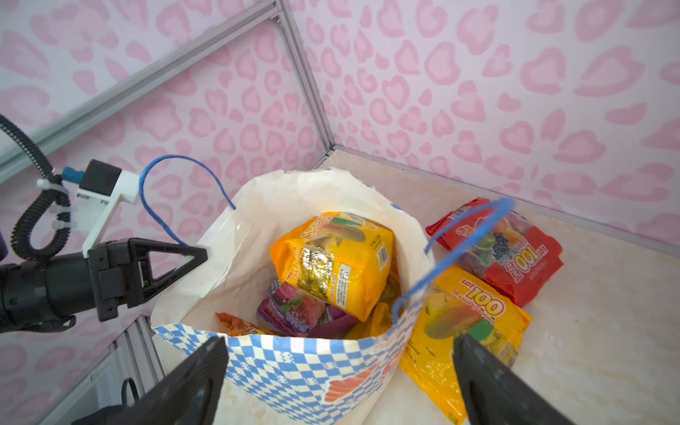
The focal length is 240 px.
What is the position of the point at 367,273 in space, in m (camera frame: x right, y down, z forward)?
(0.034, 0.065, 0.276)

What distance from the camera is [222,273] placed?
1.088 feet

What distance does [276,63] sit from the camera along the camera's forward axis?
0.65 m

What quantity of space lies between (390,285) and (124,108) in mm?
596

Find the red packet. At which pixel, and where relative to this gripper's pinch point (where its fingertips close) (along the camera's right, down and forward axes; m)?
(522,258), offset (0.302, 0.017, 0.292)

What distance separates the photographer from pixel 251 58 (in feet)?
1.99

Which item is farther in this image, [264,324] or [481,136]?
[481,136]

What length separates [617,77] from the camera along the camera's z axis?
12.36 inches

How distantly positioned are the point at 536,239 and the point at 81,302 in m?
0.61

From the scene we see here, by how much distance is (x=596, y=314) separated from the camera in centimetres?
35.5

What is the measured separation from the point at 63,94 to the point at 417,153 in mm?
726

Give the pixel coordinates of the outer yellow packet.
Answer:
[475,312]

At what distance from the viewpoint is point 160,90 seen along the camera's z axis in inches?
19.74

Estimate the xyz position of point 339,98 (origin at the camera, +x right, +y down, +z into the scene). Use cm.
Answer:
(0.4, -31.7, 69.8)

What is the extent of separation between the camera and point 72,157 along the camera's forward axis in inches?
17.53

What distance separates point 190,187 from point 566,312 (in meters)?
0.80

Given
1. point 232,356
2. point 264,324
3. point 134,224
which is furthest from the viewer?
point 134,224

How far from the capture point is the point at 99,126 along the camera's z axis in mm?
457

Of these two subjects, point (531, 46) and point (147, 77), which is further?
point (147, 77)
